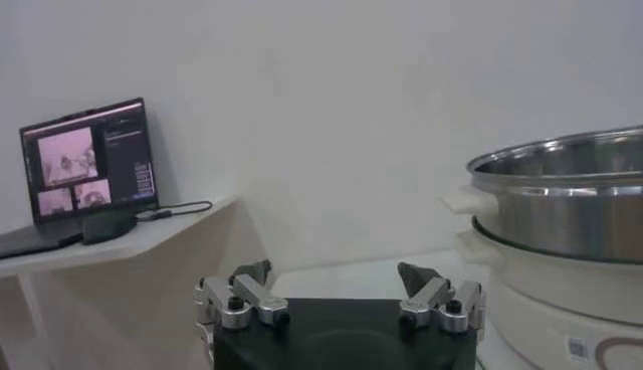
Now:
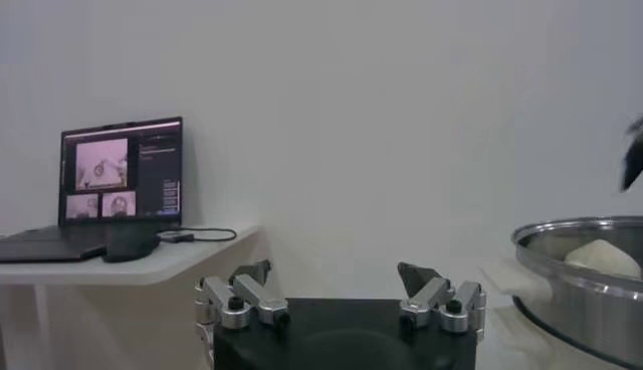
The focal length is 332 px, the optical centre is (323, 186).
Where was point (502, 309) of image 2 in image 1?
[463, 233]
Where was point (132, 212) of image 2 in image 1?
[107, 200]
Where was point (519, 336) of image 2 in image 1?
[478, 251]
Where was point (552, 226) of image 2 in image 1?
[505, 154]
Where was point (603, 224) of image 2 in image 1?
[548, 146]
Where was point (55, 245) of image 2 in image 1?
[33, 237]
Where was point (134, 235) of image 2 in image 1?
[109, 217]
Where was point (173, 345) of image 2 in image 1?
[171, 322]
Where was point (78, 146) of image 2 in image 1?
[40, 141]
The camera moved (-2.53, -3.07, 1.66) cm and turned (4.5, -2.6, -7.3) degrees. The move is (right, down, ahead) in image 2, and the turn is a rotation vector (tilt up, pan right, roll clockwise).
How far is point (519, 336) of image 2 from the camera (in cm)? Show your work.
Match in image 1: (478, 251)
Lens distortion: small
With the camera's turn undone = (478, 251) rotated by (-4.5, 2.6, 7.3) degrees = (489, 301)
Parallax in y = 301 - 336 = -35 px
Pixels from centre = 301 - 186 = 115 px
Depth = (focal length * move down - pixels from centre * move ahead) / parallax = (332 * (-3.07) - 115 * 1.66) / (-35) = (-1019.24 - 190.9) / (-35) = -1210.14 / (-35) = 34.6 cm
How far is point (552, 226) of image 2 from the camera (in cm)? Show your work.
Match in image 1: (505, 154)
Lens distortion: small
With the camera's turn undone = (505, 154) rotated by (-4.5, 2.6, 7.3) degrees = (526, 205)
Parallax in x = 526 - 552 = -26 px
Pixels from centre = 526 - 323 = 203 px
Depth = (focal length * move right - pixels from centre * move ahead) / parallax = (332 * (-2.53) - 203 * 1.66) / (-26) = (-839.96 - 336.98) / (-26) = -1176.94 / (-26) = 45.3 cm
